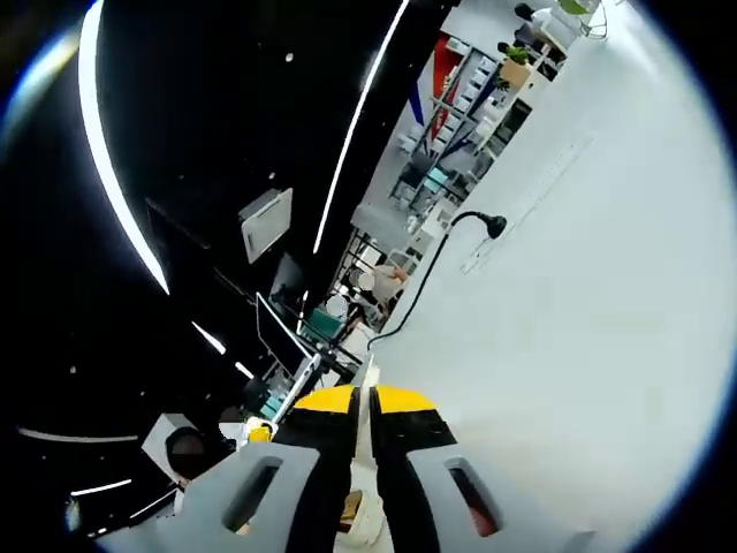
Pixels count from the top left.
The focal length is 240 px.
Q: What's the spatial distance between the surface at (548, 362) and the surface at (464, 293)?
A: 8.4in
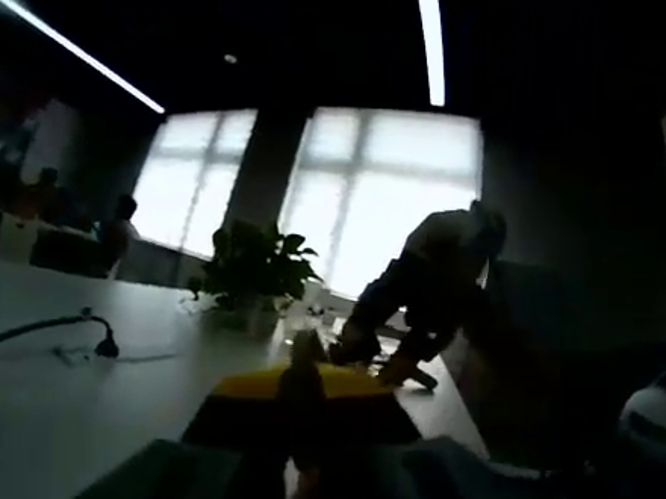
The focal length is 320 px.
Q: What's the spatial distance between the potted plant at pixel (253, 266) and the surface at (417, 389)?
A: 25.8in
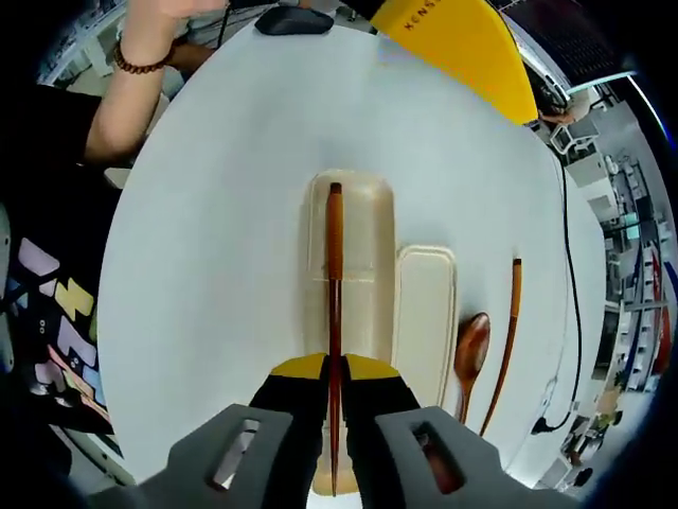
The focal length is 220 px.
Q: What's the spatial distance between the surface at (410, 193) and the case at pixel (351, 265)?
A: 3.0in
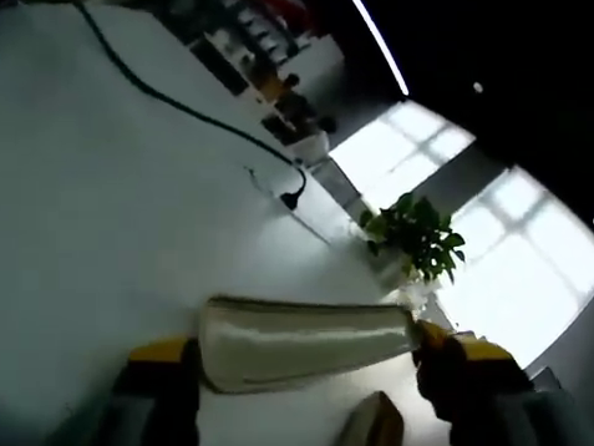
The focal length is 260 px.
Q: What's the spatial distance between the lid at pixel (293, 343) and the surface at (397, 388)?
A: 10.1in
